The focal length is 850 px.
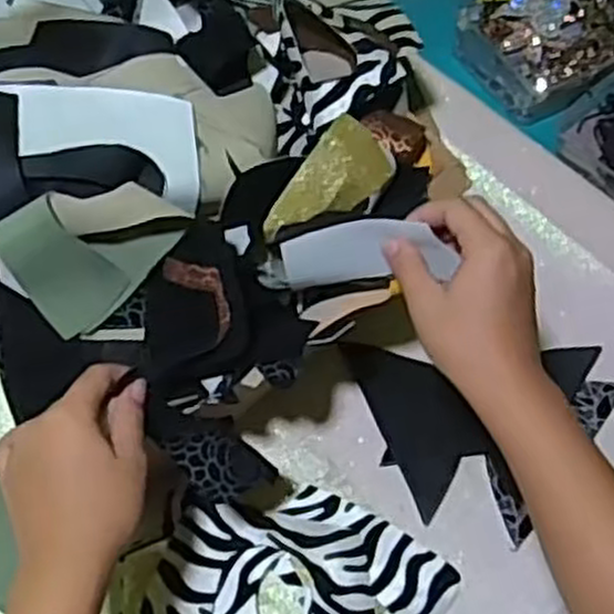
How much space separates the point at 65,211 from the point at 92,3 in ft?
0.494

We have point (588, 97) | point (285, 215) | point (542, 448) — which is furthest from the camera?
point (588, 97)

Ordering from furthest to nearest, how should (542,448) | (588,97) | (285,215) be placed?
1. (588,97)
2. (285,215)
3. (542,448)

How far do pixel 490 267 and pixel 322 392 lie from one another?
0.218 m

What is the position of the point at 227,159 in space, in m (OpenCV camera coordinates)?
(-0.049, -0.091, 0.519)

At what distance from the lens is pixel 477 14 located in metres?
0.884

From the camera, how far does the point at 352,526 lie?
583mm

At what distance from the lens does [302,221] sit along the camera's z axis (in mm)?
534

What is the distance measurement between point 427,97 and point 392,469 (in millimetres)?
327

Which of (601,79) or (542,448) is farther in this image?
(601,79)

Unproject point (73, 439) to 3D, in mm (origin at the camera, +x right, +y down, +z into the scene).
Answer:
(-118, 66, 432)

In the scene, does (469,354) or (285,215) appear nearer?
(469,354)

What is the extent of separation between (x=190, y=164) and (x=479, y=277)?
193mm

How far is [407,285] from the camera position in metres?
0.469

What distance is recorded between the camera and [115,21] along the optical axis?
549 millimetres

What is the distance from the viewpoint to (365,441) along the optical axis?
615 millimetres

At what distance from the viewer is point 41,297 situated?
0.509 m

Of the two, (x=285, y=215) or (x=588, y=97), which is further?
(x=588, y=97)

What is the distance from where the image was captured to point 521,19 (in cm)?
87.0

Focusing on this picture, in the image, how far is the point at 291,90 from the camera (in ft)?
1.971

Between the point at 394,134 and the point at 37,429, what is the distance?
29.7cm

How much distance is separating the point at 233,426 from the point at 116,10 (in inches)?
11.47

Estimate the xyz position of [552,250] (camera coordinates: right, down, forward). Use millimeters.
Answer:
(194, -46, 676)
